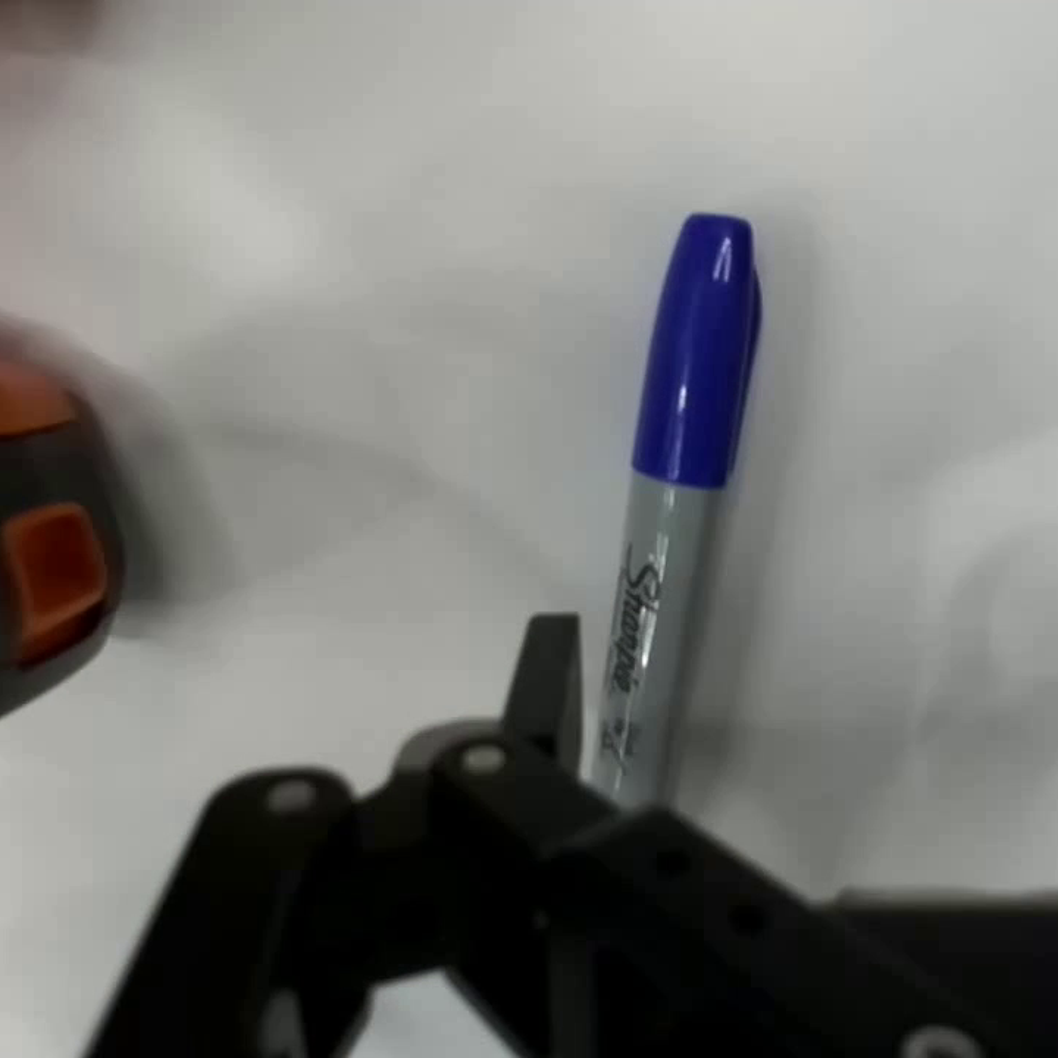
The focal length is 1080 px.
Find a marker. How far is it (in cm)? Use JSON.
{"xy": [670, 506], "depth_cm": 19.7}
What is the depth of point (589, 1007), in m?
0.099
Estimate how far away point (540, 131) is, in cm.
20.1
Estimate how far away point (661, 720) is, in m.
0.212
